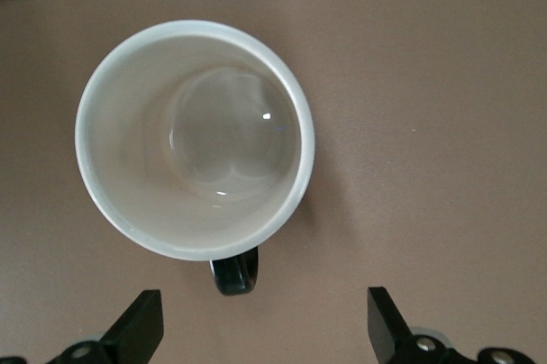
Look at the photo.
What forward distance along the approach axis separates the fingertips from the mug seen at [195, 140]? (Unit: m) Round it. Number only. 0.07
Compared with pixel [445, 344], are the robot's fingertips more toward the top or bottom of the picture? top
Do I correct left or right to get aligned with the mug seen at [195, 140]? left
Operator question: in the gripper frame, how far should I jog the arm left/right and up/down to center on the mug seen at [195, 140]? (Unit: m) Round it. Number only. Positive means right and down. (-0.05, -0.07)
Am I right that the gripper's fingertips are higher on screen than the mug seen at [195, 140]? no
